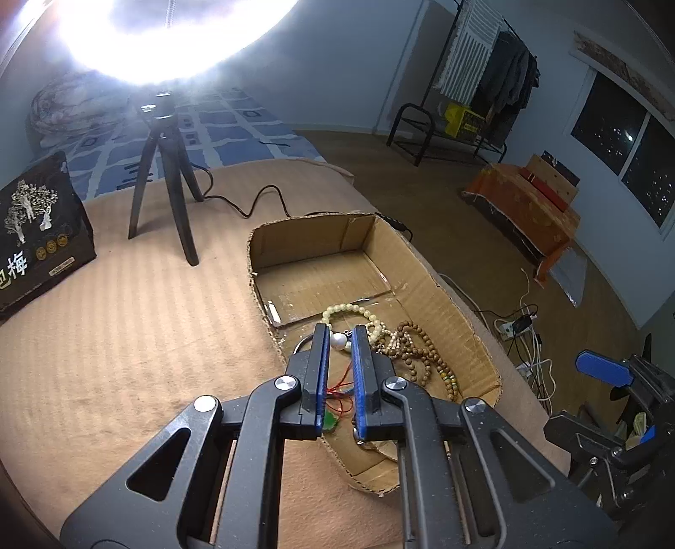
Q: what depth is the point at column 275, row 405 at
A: The range from the camera to the point at column 275, row 405 is 6.8 cm.
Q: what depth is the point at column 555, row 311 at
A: The range from the camera to the point at column 555, row 311 is 96.0 cm.
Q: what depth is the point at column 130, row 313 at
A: The range from the camera to the point at column 130, row 313 is 21.2 cm.
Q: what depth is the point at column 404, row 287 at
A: The range from the camera to the point at column 404, row 287 is 30.5 cm.
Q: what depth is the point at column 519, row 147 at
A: The range from the camera to the point at column 519, row 147 is 206.7 cm.
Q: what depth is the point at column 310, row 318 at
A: The range from the camera to the point at column 310, row 318 is 26.7 cm.
